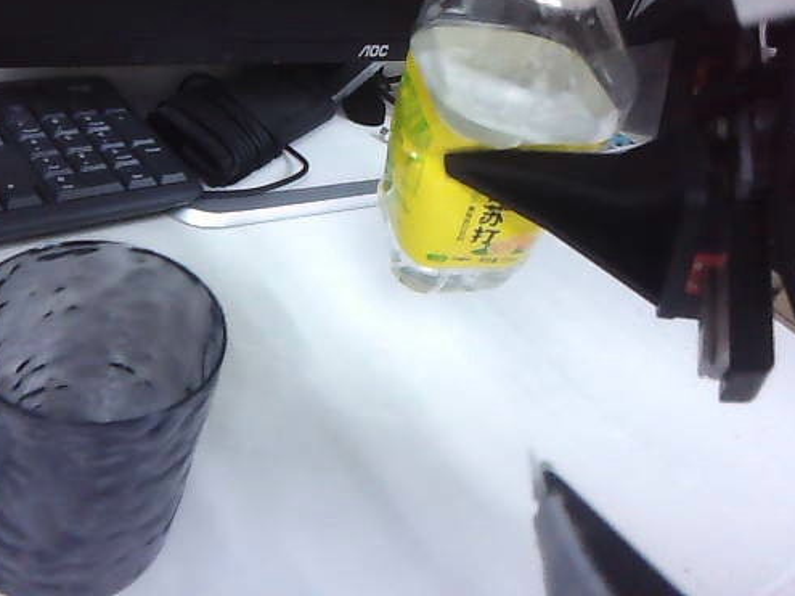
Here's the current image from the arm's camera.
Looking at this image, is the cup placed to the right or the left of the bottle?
left
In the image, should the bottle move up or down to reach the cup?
down
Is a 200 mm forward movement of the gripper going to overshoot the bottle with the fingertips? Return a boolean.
true
